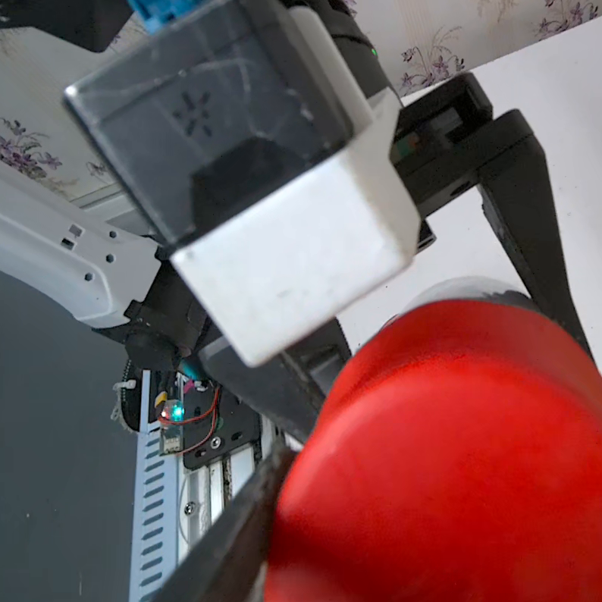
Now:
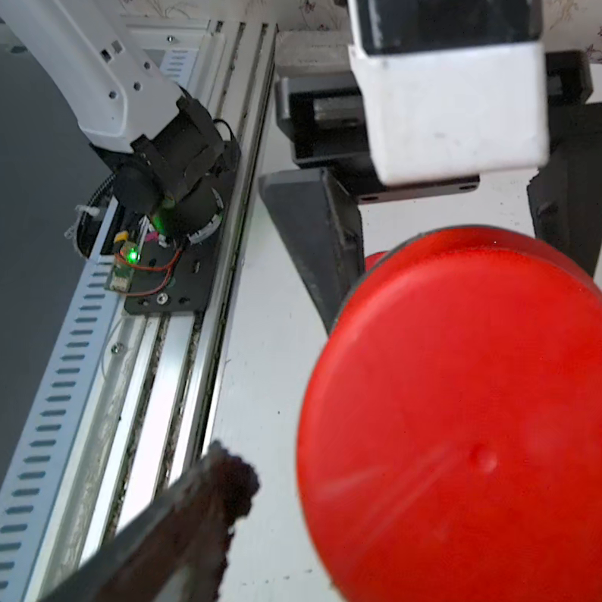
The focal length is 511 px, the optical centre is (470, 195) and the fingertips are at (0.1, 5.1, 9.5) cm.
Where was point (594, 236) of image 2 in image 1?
[553, 253]
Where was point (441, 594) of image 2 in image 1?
out of view
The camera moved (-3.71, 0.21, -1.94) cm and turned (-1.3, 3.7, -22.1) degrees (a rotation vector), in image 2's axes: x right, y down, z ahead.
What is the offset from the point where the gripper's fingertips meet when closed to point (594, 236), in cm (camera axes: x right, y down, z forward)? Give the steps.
Match in image 1: (553, 253)
Lens distortion: small
With the camera's turn undone = (553, 253) rotated by (1.3, -3.7, 22.1) degrees = (495, 262)
Parallax in x = 495 - 594 = -99 px
Pixels from centre = 495 - 470 = 25 px
Depth = (focal length × move right - pixels from centre × move ahead) / parallax = (511 × (-3.71) - 25 × (-1.94)) / (-99) = (-1895.81 - (-48.5)) / (-99) = -1847.31 / (-99) = 18.7 cm
Right of the camera = (x - centre x) × depth / focal length = (594 - 470) × 18.7 / 511 = 4.5 cm
Down from the camera = (y - centre y) × depth / focal length = (236 - 195) × 18.7 / 511 = 1.5 cm
Offset = (right, down, depth) - fingertips = (4.5, 1.5, 18.7) - (0.1, 5.1, 9.5) = (4.4, -3.6, 9.2) cm
Would closing now pinch that exact spot? no
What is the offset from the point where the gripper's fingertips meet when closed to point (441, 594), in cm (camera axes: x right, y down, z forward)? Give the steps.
Match in image 1: out of view, so can't triangulate
Depth by eye ≈ 8.2 cm
Right of the camera ≈ -0.5 cm
Down from the camera ≈ 6.0 cm
Offset = (right, down, depth) - fingertips = (-0.5, 6.0, 8.2) - (0.1, 5.1, 9.5) = (-0.6, 0.9, -1.3) cm
Would closing now pinch that exact spot? yes
